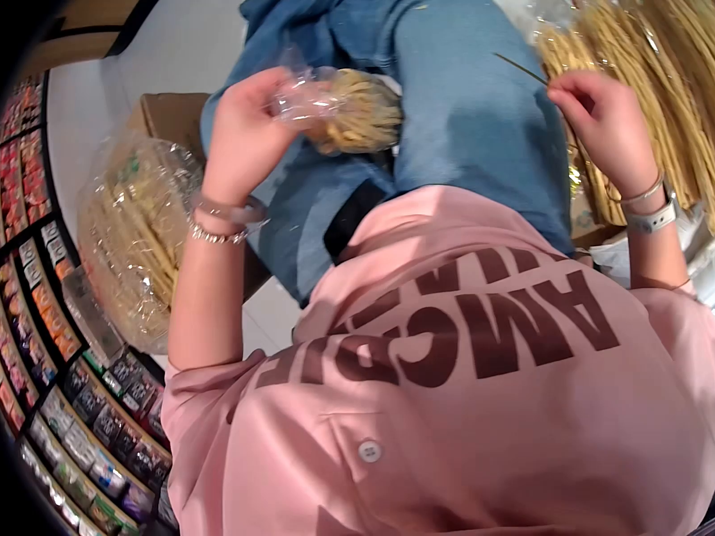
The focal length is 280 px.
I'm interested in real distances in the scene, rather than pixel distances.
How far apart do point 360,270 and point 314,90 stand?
146 millimetres

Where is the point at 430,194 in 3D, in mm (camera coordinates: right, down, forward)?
(74, -76, 270)

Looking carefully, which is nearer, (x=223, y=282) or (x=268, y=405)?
(x=268, y=405)

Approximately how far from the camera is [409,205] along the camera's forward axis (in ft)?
0.906

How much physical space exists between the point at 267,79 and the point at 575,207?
499 mm

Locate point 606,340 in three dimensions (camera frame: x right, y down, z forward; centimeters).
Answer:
(12.3, 3.8, 9.2)

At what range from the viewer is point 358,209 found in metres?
0.323

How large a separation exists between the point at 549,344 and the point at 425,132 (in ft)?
0.800

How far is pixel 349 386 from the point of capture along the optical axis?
13.2 cm

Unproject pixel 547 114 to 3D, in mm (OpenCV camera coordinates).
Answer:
(189, -161, 199)

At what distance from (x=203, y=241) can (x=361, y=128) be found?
16.0 centimetres

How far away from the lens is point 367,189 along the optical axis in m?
0.333

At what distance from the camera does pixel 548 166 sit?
8.39 inches

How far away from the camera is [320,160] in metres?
0.331

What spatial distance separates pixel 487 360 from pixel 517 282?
2.68 inches

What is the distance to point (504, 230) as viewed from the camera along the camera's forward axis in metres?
0.234

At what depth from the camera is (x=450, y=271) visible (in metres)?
0.179

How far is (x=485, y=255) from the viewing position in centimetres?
17.7

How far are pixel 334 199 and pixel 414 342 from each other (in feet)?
0.748
